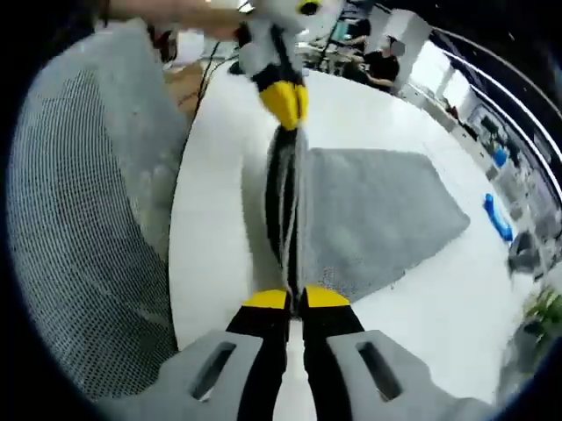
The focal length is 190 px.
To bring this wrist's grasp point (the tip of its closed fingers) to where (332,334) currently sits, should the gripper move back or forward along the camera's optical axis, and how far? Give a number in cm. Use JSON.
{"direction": "back", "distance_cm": 6.8}

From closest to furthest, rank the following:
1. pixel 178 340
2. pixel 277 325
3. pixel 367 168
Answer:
pixel 277 325 → pixel 178 340 → pixel 367 168

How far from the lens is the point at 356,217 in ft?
0.608

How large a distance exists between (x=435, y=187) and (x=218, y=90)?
19.31 inches

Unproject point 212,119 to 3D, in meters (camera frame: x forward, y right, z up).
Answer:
(0.264, -0.129, 0.139)

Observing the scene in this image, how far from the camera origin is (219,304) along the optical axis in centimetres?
12.2

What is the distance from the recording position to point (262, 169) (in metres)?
0.214

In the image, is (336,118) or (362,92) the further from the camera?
(362,92)

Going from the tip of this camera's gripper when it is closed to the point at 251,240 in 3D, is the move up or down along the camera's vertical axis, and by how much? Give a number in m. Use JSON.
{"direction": "up", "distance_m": 0.023}

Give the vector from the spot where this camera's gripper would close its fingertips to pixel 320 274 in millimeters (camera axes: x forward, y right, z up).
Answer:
(18, 13, -3)

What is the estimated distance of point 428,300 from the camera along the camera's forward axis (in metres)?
0.143

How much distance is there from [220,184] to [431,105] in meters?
3.369

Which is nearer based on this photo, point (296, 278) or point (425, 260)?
point (296, 278)

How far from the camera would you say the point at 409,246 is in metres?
0.176

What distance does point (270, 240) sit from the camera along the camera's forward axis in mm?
153

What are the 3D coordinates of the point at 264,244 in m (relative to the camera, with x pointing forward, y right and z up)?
(0.160, -0.023, -0.035)

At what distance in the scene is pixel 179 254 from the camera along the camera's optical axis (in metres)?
0.138

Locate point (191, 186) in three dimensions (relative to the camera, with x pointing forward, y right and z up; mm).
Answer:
(182, -108, 19)

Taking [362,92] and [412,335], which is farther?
[362,92]

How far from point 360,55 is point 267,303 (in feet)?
8.312

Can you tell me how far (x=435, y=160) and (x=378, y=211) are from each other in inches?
14.18

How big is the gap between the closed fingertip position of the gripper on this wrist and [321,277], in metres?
0.022

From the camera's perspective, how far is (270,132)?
0.264m

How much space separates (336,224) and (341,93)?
0.489 meters

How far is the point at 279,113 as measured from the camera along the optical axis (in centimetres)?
15.3

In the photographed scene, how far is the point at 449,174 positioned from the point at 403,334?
0.429 m

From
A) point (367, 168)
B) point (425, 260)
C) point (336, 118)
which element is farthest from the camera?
point (336, 118)
